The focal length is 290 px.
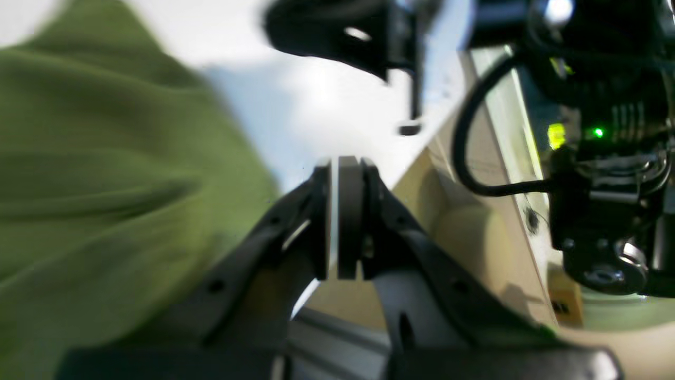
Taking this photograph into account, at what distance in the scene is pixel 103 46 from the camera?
0.543 ft

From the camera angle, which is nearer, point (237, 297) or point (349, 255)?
point (237, 297)

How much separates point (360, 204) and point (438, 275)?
3.7 cm

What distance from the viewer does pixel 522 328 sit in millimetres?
53

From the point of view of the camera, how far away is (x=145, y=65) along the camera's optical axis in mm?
182

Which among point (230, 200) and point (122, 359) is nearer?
point (122, 359)

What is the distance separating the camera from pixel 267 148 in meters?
0.24

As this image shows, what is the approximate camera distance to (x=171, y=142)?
0.19 metres

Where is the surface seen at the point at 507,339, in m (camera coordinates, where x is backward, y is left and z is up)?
(-0.050, -0.029, -0.026)

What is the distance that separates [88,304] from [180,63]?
15.7 cm

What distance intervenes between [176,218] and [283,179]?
0.09m

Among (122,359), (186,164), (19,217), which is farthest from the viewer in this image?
(186,164)

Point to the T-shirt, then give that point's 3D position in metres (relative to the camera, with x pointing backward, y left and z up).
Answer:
(106,174), at (-0.165, 0.137, 0.011)

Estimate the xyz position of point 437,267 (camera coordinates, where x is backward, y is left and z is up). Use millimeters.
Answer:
(-66, -22, -17)

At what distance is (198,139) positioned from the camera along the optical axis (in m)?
0.20

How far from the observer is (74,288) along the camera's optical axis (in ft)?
0.50

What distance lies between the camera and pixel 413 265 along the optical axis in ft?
0.23

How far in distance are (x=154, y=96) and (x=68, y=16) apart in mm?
54
